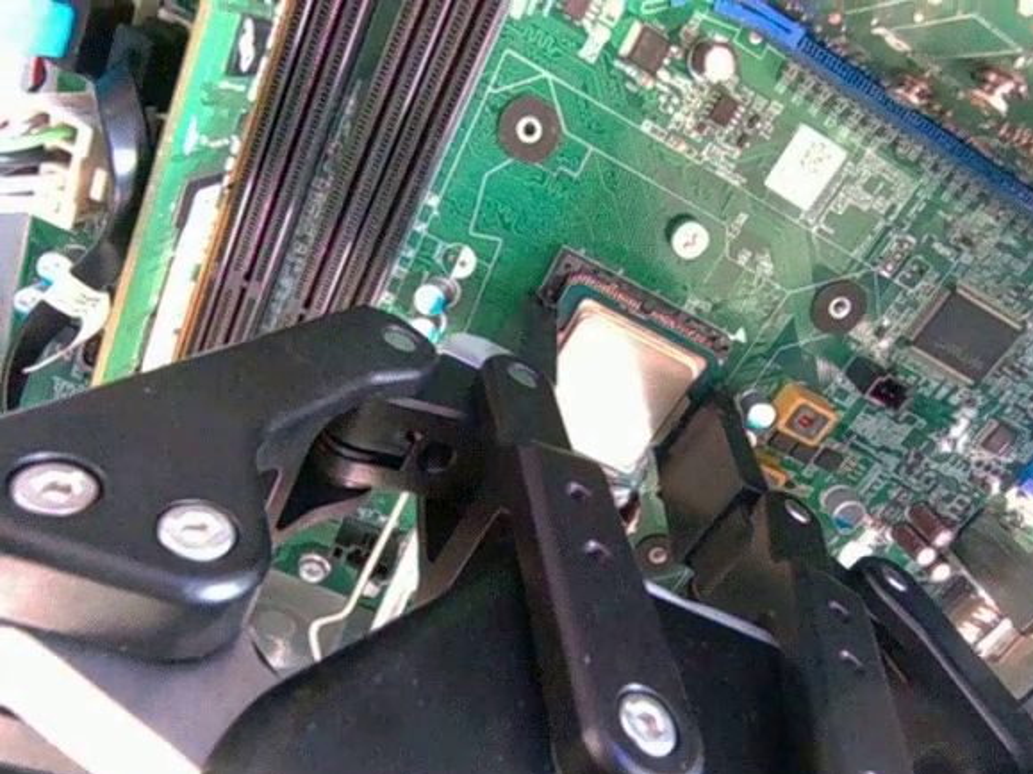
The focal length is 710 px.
The white label at (810, 161) — depth?
0.140 meters

How wide should I open the fingers to get around the white label at (810, 161)?
0.011 meters

